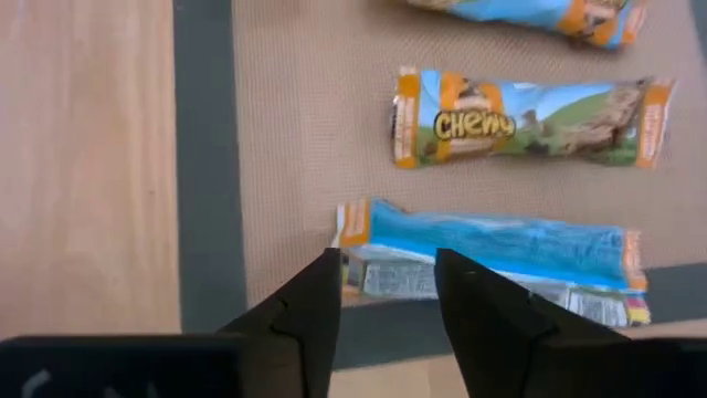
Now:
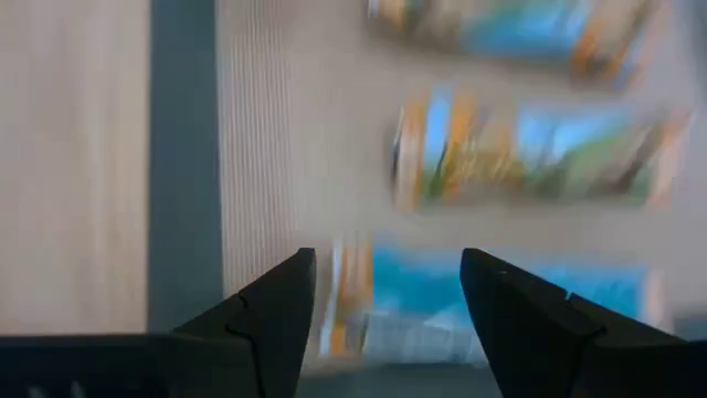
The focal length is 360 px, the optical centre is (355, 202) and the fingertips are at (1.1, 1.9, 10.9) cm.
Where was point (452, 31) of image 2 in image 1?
[448, 1]
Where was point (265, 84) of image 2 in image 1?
[277, 62]
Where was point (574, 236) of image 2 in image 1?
[560, 194]
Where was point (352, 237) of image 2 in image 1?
[354, 199]
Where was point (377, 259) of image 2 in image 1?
[374, 212]
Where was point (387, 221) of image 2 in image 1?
[386, 181]
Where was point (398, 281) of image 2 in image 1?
[393, 231]
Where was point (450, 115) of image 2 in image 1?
[442, 82]
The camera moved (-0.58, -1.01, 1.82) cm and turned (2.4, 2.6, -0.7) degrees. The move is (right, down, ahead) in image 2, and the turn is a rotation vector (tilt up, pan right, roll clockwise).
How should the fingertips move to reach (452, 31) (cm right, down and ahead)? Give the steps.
Match in image 1: (448, 1)
Lens distortion: small
With the camera's turn undone = (448, 1) rotated by (-2.4, -2.6, 0.7) degrees = (431, 23)
Disparity in x = 431 - 452 = -21 px
Pixels from centre = 431 - 355 = 76 px
Depth = (focal length * move right - pixels from centre * move ahead) / disparity = (360 * (-0.58) - 76 * 1.82) / (-21) = (-208.8 - 138.32) / (-21) = -347.12 / (-21) = 16.5 cm
Right of the camera = (x - centre x) * depth / focal length = (452 - 355) * 16.5 / 360 = 4.4 cm
Down from the camera = (y - centre y) * depth / focal length = (31 - 202) * 16.5 / 360 = -7.8 cm
Offset = (right, down, depth) - fingertips = (4.4, -7.8, 16.5) - (1.1, 1.9, 10.9) = (3.3, -9.7, 5.6) cm
Is that point where the fingertips would close? no
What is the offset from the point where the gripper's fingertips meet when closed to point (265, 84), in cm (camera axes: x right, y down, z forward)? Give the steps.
Match in image 1: (277, 62)
Lens distortion: small
With the camera's turn undone = (277, 62) rotated by (-2.4, -2.6, 0.7) degrees = (263, 77)
Disparity in y = 77 - 84 = -7 px, too small to triangulate
Depth ~ 13.8 cm
Right of the camera = (x - centre x) * depth / focal length = (265 - 355) * 13.8 / 360 = -3.5 cm
Down from the camera = (y - centre y) * depth / focal length = (84 - 202) * 13.8 / 360 = -4.5 cm
Offset = (right, down, depth) - fingertips = (-3.5, -4.5, 13.8) - (1.1, 1.9, 10.9) = (-4.6, -6.4, 2.9) cm
Is that point where the fingertips would close? no
